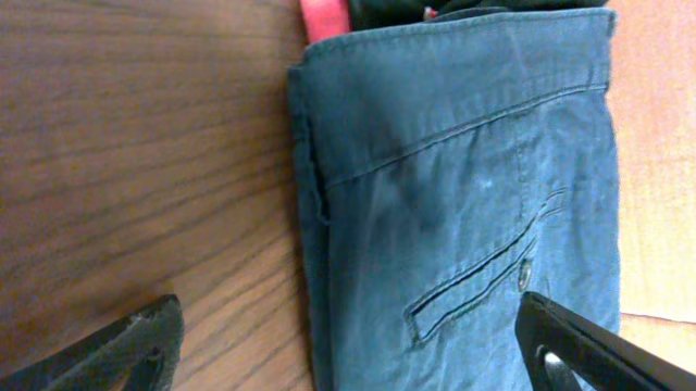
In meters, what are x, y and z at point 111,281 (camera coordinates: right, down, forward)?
(-0.060, 0.022, 0.089)

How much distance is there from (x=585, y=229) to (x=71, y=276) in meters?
0.245

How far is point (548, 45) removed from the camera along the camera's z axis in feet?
0.533

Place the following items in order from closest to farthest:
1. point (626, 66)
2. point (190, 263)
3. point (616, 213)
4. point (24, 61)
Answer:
point (24, 61), point (190, 263), point (616, 213), point (626, 66)

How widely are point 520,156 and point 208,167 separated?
126mm

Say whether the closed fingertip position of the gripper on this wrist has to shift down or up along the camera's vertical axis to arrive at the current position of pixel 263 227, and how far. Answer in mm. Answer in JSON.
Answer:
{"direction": "up", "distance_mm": 23}

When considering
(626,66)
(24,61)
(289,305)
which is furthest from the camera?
(626,66)

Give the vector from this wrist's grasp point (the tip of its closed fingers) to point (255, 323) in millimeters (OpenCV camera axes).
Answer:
(-30, 8, 22)

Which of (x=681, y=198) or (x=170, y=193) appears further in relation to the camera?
(x=681, y=198)

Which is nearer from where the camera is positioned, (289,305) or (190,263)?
(190,263)

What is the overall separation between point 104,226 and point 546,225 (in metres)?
0.190

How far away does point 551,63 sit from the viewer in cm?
16.5

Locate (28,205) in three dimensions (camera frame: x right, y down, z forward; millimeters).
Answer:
(-72, 3, 79)

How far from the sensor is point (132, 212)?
3.69 inches

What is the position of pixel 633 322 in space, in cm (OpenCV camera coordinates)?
(27.9, 12.4, 33.7)

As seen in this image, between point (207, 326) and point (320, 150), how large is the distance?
0.063 metres

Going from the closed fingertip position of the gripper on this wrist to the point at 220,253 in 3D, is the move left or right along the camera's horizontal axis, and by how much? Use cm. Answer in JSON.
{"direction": "left", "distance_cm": 3.9}

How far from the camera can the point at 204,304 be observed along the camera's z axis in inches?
4.17

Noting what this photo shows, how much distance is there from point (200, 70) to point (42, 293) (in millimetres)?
72

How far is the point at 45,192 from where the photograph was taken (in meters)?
0.081

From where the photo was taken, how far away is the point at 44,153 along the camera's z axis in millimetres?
81

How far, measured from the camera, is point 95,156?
8.8 cm

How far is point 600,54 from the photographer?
0.188 metres

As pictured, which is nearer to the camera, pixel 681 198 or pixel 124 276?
pixel 124 276

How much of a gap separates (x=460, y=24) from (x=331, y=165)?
76mm

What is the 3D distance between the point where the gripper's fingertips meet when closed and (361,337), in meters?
0.025

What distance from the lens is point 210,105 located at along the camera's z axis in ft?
0.363
